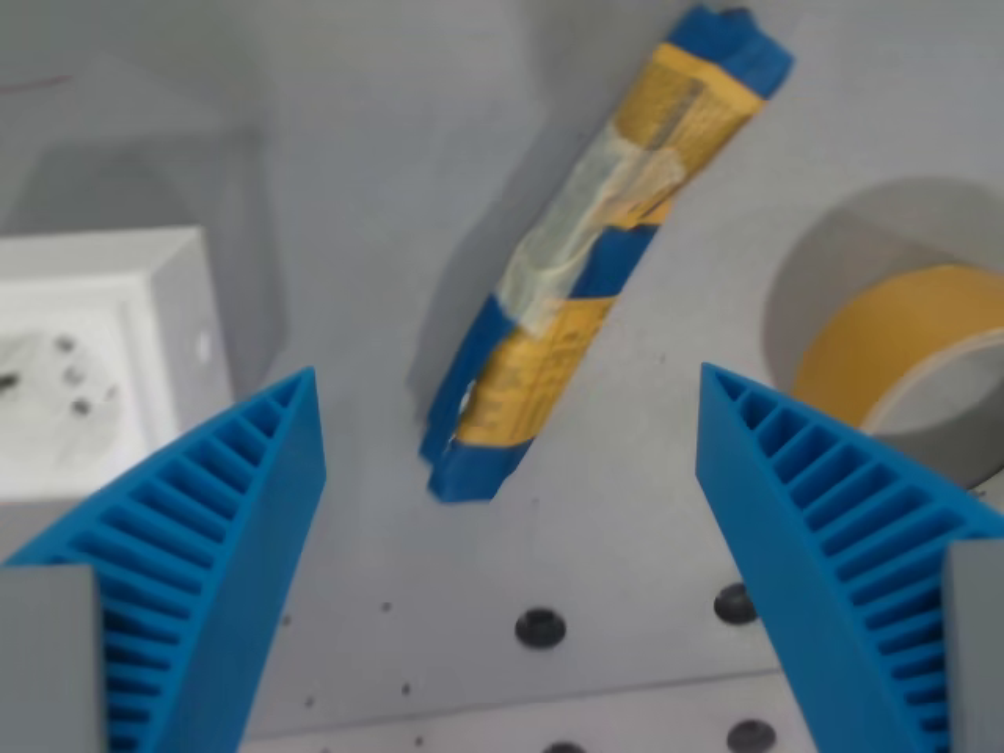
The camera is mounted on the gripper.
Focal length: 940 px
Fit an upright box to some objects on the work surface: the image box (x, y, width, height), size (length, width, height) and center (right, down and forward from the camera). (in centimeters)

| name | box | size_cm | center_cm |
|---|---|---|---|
| blue and yellow packet | [420, 6, 374, 496] | [15.0, 3.3, 3.7] | [2.0, -3.2, 26.7] |

